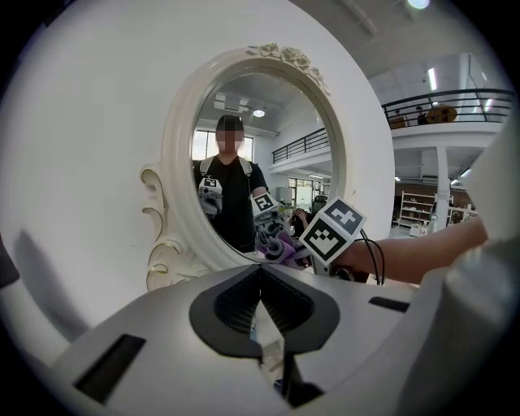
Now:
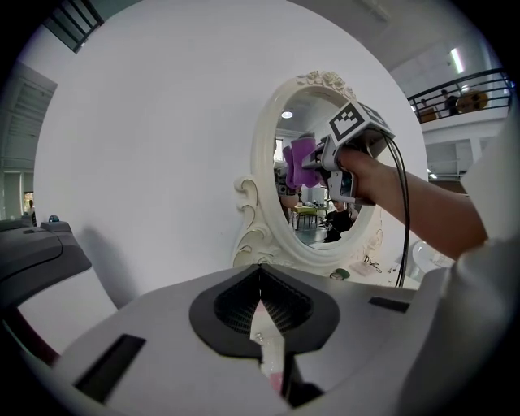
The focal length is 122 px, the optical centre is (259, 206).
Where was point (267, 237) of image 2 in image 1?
[184, 254]
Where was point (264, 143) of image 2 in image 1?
[178, 123]
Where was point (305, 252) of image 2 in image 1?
hidden
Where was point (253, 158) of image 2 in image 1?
[161, 140]
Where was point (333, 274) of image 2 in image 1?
hidden
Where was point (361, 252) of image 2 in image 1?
hidden
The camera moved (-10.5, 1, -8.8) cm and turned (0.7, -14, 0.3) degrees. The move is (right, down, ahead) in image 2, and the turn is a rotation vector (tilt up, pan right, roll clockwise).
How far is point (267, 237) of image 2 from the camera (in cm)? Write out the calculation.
In image 1: (184, 254)
Lens distortion: too large to triangulate
Estimated depth: about 31.1 cm
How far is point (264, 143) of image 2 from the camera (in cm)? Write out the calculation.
In image 1: (178, 123)
Lens distortion: too large to triangulate
Estimated depth: about 28.0 cm
